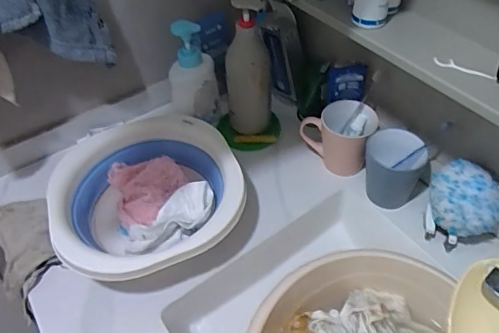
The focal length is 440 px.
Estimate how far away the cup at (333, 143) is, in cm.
75.9
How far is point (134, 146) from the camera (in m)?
0.616
